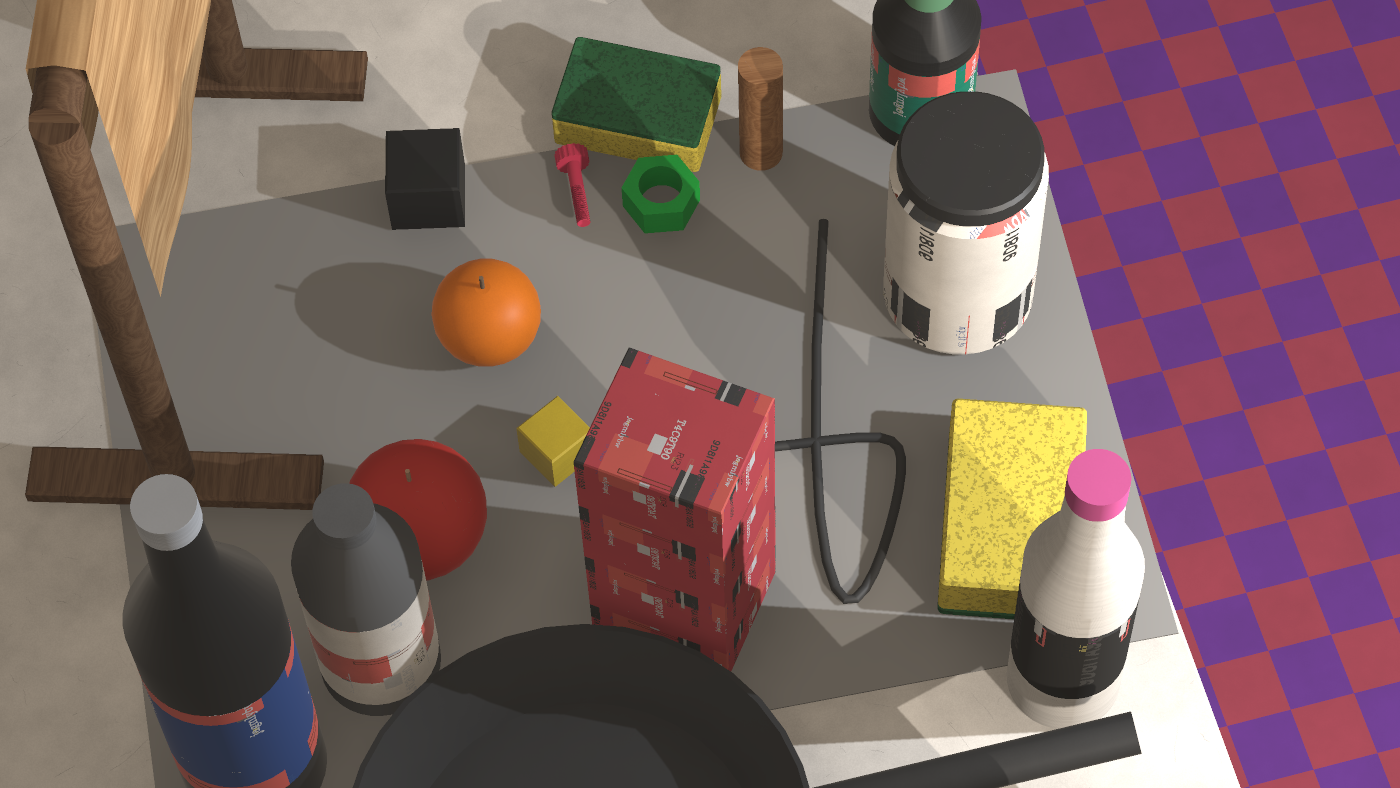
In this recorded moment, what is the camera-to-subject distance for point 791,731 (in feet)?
5.871

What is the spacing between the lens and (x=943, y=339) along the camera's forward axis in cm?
187.6

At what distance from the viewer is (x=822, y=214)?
194.1 cm

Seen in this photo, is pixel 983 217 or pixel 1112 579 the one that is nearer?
pixel 1112 579

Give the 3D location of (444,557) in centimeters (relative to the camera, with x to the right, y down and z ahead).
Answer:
(-13.5, 8.6, 179.2)

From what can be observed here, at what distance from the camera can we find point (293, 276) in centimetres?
192.8

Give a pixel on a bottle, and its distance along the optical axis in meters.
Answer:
(365, 601), 1.685 meters

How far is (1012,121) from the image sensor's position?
1.791 metres

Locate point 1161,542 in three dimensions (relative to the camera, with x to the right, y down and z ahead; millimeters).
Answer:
(351, 113, 2592)

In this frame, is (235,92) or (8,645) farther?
(235,92)

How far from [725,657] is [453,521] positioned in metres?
0.159

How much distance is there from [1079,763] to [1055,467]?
181 mm

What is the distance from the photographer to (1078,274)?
8.880 ft

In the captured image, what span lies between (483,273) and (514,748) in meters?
0.265

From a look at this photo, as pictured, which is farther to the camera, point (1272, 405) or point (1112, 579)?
point (1272, 405)

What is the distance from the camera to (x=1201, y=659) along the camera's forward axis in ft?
8.348

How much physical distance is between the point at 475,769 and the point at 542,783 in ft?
0.119

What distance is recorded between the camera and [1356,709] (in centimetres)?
252.3
